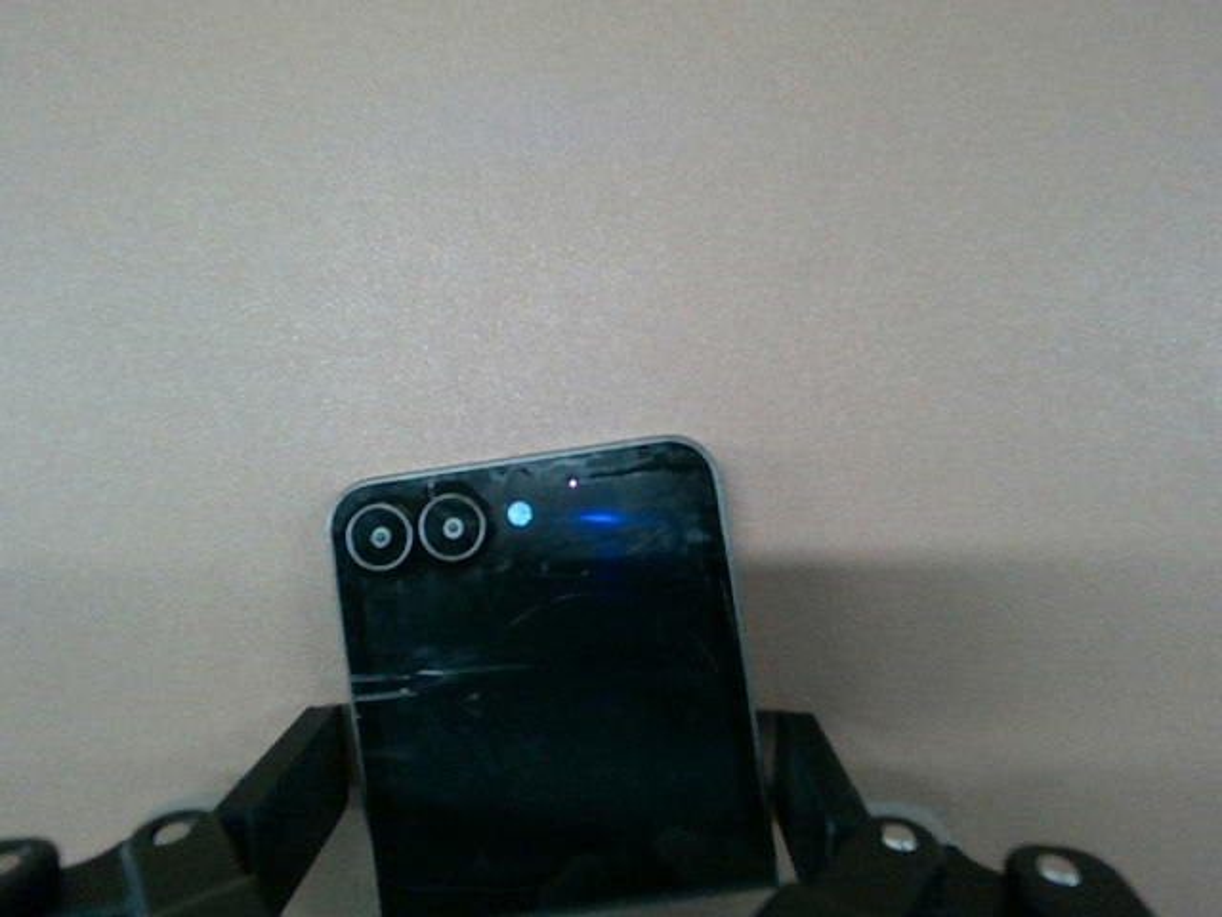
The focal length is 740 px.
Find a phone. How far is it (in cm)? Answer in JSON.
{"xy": [558, 744], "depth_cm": 13.1}
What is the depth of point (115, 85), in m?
0.153
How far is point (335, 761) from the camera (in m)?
0.143
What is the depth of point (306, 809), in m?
0.130
